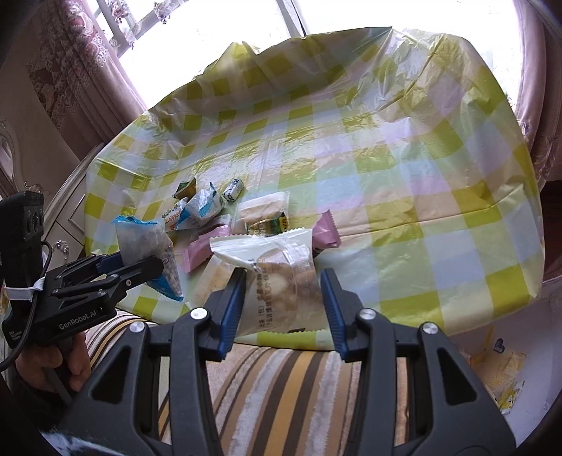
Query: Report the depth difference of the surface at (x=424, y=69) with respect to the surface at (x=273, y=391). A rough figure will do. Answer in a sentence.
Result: Subtracting the depth of the surface at (x=273, y=391) from that of the surface at (x=424, y=69) gives 5 inches.
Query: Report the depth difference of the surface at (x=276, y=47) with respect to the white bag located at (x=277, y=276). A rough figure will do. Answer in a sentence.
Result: Subtracting the depth of the white bag located at (x=277, y=276) from that of the surface at (x=276, y=47) gives 13 inches.
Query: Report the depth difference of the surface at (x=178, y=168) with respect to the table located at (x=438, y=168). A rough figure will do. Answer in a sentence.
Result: Subtracting the depth of the table located at (x=438, y=168) from that of the surface at (x=178, y=168) gives 11 inches.
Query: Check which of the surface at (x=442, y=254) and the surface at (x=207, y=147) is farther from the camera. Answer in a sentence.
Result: Of the pair the surface at (x=442, y=254) and the surface at (x=207, y=147), the one farther out is the surface at (x=207, y=147).
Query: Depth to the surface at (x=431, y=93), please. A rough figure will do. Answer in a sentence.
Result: The estimated depth of the surface at (x=431, y=93) from the camera is 9 inches.
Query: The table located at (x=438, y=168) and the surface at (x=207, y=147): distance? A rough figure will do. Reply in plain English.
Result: Straight-line distance, the table located at (x=438, y=168) to the surface at (x=207, y=147): 20 inches.
